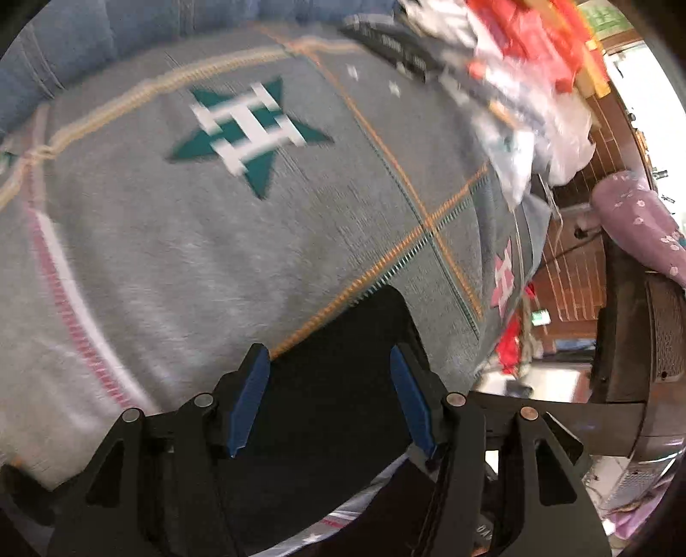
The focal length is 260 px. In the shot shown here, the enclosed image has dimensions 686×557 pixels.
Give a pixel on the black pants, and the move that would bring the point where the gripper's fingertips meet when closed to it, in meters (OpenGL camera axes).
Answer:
(343,325), offset (0.008, 0.007, -0.030)

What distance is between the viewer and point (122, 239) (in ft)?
0.359

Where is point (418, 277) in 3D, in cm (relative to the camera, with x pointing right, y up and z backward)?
(6.7, 0.3, -19.4)

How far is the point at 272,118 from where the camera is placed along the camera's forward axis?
15.3 cm

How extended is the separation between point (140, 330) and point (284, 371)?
0.084m

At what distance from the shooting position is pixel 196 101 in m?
0.133

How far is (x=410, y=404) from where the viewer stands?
0.083 meters

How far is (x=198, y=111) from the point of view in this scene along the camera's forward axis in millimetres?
133

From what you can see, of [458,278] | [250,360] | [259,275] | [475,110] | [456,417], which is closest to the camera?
[456,417]

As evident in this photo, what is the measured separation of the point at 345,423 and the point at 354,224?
0.426ft

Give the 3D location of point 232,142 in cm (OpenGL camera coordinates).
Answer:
(-6.2, 8.7, -14.1)

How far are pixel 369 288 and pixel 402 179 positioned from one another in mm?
94

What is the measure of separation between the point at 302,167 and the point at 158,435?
162mm

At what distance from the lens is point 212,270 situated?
0.431 feet

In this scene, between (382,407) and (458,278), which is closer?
(382,407)

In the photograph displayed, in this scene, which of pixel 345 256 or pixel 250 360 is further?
pixel 345 256

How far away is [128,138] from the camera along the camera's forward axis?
0.368 ft

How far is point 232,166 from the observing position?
0.458ft
